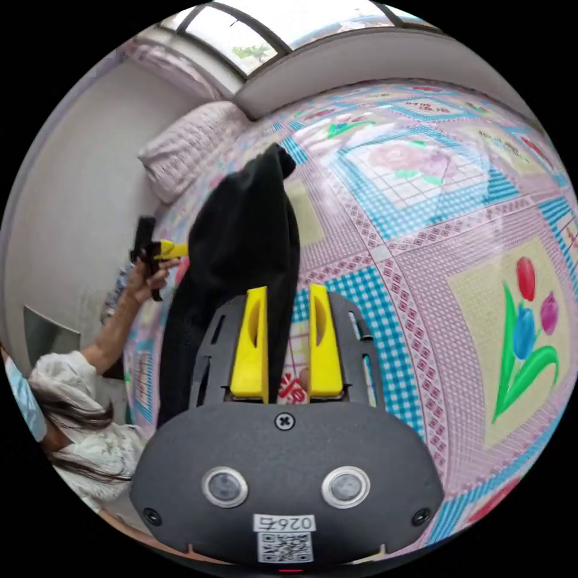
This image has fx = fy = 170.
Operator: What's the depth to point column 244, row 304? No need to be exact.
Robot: Approximately 97 mm.
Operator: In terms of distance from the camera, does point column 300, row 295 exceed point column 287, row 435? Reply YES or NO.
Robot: YES
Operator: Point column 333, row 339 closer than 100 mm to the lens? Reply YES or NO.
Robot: YES
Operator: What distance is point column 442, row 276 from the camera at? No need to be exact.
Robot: Its depth is about 123 mm.
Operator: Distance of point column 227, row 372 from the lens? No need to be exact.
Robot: Close to 64 mm.
